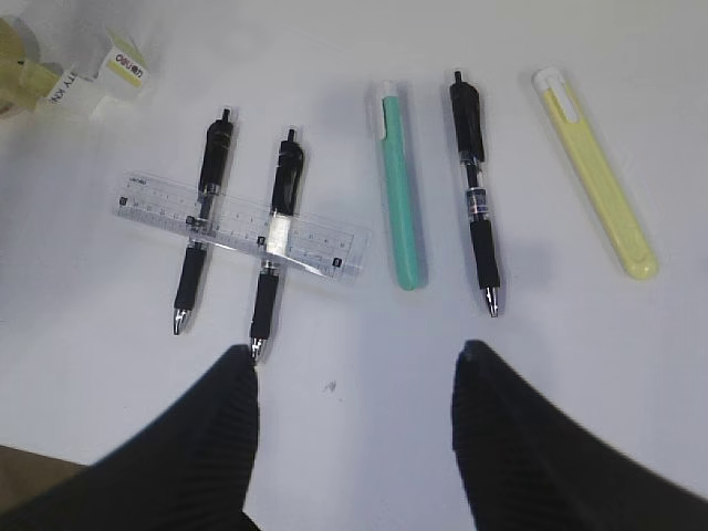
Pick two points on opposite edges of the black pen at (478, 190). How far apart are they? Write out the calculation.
Actual size ≈ 14.5 cm
Endpoints: (461, 76), (497, 314)
Size in the image = √((497 − 461)² + (314 − 76)²) = 241 px
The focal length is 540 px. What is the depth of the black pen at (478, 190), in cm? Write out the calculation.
Depth = focal length × actual size / size in the image = 540 × 14.5 / 241 = 32.5 cm
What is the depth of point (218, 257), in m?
0.346
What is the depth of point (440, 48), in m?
0.338
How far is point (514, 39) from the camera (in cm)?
32.9
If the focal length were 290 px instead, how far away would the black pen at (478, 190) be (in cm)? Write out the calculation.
Depth = focal length × actual size / size in the image = 290 × 14.5 / 241 = 17.4 cm
